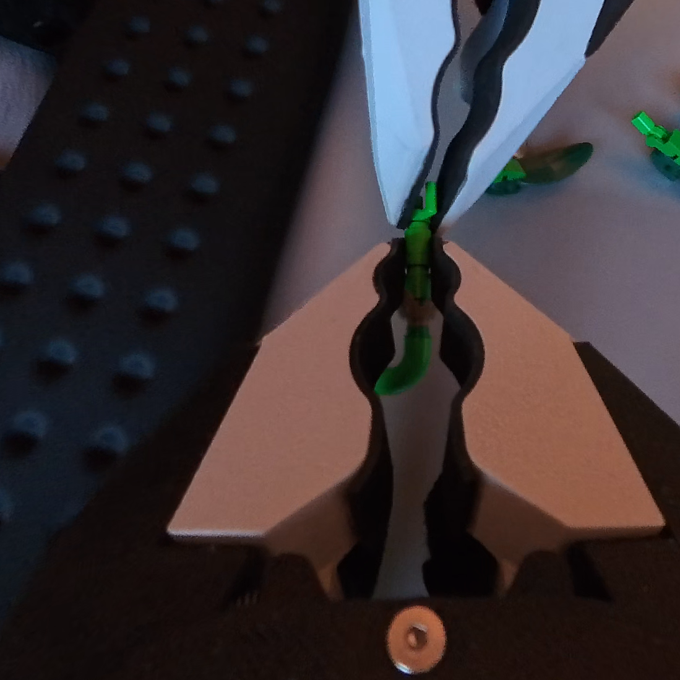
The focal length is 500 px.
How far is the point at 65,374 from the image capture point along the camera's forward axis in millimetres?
168

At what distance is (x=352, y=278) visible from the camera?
0.115 metres

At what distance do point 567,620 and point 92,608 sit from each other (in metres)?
0.053

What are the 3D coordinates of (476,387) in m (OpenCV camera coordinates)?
(0.024, 0.008, 0.084)

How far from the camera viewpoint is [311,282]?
0.190 meters

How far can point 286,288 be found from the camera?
0.191 metres

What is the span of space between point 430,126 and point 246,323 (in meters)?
0.090

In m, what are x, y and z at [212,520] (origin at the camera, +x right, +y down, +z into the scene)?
(-0.015, 0.023, 0.072)

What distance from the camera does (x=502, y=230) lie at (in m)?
0.189

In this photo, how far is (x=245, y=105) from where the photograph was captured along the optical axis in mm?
187

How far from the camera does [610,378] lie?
0.268 ft

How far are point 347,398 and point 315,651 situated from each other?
39 millimetres

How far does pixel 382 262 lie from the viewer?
0.121 meters

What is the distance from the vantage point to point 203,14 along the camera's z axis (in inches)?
7.84

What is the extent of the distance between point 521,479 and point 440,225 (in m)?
0.090

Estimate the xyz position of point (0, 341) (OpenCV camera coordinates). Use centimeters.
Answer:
(-9.9, -0.2, 17.2)
